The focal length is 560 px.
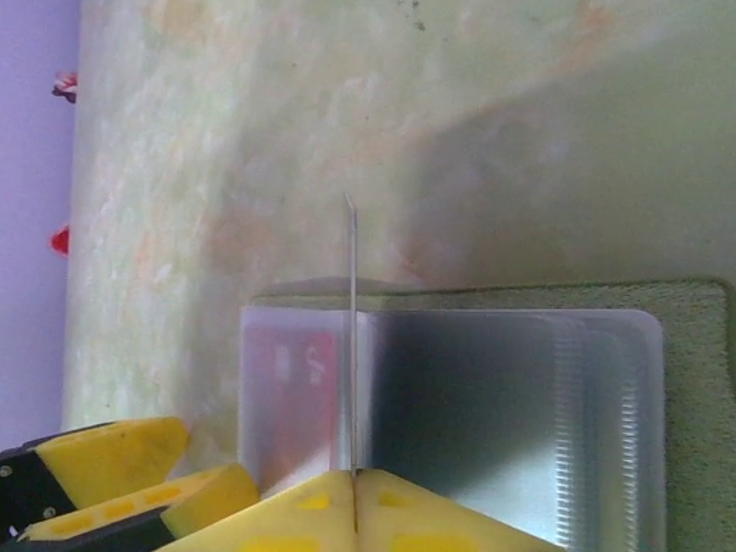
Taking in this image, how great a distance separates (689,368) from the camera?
9.2cm

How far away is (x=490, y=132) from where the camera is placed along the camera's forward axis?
127 millimetres

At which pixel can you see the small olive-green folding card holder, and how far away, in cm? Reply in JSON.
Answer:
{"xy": [707, 410], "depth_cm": 8.9}

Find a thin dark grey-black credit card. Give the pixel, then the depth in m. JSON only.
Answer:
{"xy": [351, 324], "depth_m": 0.153}

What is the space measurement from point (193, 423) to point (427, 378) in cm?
16.4

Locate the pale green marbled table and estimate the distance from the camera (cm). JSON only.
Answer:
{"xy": [312, 65], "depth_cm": 18.9}

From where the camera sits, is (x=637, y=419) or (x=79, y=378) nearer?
(x=637, y=419)

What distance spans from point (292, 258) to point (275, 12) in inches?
3.81

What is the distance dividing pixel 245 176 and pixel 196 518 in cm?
13.2

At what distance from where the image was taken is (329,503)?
0.256 feet

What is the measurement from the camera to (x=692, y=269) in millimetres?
92

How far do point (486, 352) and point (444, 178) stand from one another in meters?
0.044

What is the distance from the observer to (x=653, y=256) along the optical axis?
0.097m

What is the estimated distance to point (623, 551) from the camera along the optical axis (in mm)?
98

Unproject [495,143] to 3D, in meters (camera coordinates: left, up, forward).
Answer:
(-0.028, 0.029, 0.125)

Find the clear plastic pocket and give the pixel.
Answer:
(513, 410)

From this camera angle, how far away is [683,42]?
0.095 meters

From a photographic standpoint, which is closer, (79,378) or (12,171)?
(79,378)

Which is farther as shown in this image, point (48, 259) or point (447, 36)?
point (48, 259)

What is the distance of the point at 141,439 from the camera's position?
251 millimetres

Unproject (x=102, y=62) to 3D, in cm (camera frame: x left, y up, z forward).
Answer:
(22.0, 17.7, 45.3)
